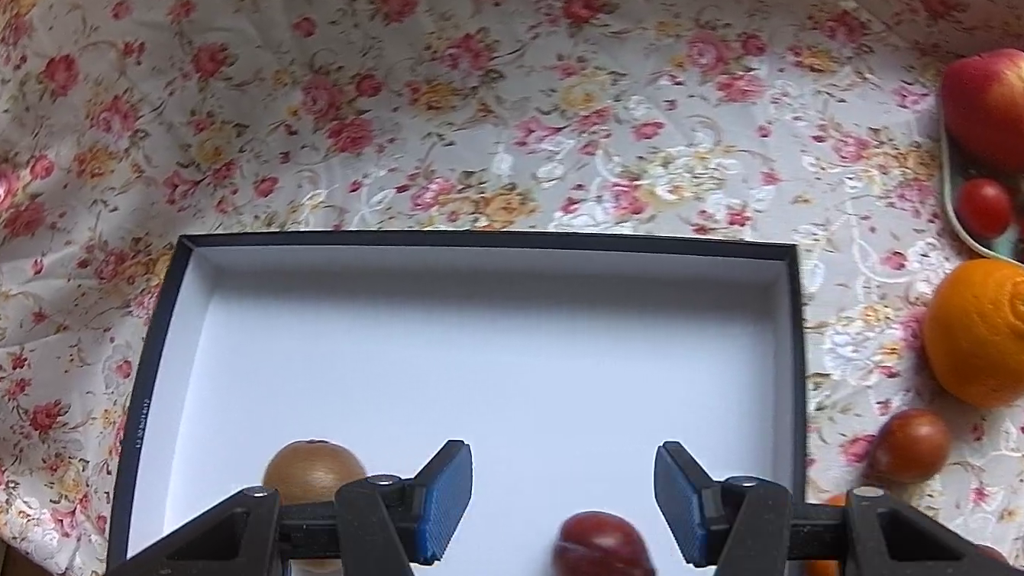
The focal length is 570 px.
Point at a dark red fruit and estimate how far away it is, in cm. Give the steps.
Pixel: (600, 558)
Edges: (552, 566), (645, 544)
Size in pixels = √((645 - 552)² + (566 - 544)²) = 96 px
True size ≈ 3.7 cm
Distance from the camera = focal length × true size / size in pixels = 570 × 3.7 / 96 = 22.0 cm
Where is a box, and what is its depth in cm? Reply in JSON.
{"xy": [562, 355], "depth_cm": 26.2}
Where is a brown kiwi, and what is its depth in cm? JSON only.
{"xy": [308, 469], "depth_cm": 21.3}
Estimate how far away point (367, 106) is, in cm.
31.7
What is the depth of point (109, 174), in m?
0.26
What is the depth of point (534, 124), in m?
0.32
